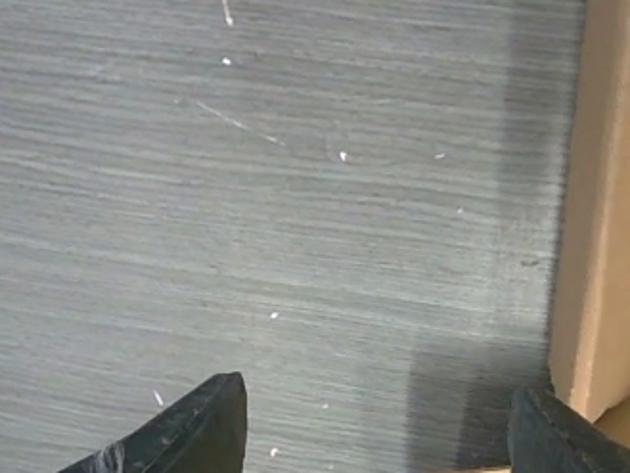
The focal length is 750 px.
[request] Compute the depth of the spot at (408, 52) in camera coordinates. (Unit: m) Digits only.
[reply] 0.276
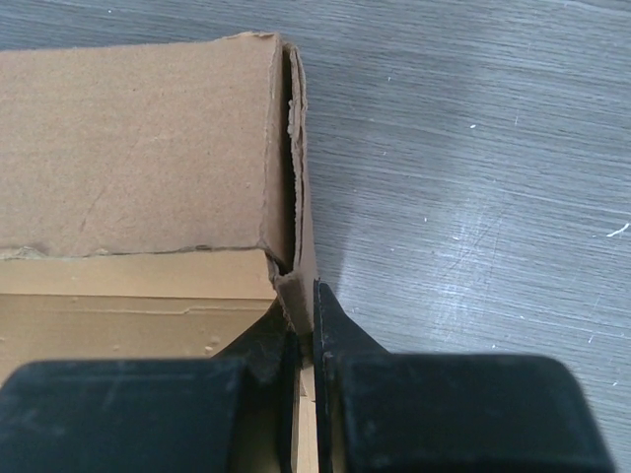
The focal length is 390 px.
[request] Compute the depth of the spot at (564, 196) in camera coordinates. (Unit: m) Digits only.
[reply] 0.216
